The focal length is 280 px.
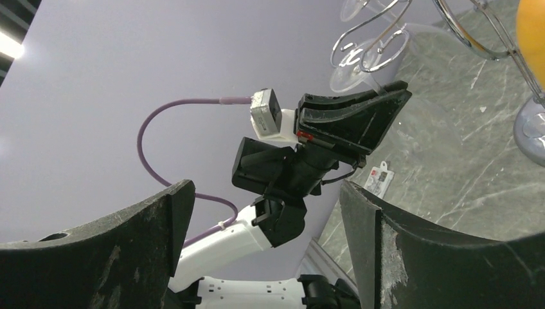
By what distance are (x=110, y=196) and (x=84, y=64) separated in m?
0.319

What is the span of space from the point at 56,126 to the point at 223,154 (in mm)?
393

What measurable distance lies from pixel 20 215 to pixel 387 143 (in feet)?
2.992

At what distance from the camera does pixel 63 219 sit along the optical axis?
671 millimetres

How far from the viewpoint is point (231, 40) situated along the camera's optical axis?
0.716 m

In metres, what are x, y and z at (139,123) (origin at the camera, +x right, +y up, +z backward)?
(-0.342, 0.072, -0.686)

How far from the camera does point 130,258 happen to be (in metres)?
0.085

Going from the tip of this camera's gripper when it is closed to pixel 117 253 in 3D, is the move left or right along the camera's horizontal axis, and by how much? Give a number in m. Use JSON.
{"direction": "left", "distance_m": 0.039}

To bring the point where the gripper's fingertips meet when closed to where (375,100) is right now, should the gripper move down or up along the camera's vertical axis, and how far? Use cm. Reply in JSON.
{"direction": "up", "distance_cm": 7.7}

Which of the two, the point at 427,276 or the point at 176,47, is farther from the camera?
the point at 176,47

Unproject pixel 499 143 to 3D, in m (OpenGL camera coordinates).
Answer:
(0.374, 0.016, -0.466)

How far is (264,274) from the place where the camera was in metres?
0.827

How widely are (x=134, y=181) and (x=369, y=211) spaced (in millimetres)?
721

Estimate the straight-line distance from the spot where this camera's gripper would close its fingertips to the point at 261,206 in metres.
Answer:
0.283

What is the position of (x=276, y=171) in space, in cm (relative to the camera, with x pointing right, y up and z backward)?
(-0.2, -2.5, -38.8)

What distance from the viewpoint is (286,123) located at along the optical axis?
1.118 ft

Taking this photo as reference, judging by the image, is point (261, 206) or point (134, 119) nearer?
point (261, 206)

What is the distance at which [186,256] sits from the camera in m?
0.428

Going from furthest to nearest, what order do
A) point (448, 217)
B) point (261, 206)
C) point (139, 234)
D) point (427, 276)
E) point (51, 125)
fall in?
point (51, 125), point (448, 217), point (261, 206), point (139, 234), point (427, 276)

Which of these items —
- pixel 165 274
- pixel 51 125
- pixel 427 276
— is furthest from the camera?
pixel 51 125

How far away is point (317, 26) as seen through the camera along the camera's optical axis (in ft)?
2.533

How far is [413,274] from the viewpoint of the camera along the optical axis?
68 millimetres

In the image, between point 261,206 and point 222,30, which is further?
point 222,30

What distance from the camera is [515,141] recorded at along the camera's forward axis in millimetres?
432

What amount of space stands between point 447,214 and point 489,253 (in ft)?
1.757

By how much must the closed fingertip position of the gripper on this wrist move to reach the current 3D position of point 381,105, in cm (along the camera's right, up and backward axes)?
(12.1, 7.2, -16.1)

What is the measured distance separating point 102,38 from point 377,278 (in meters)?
0.767
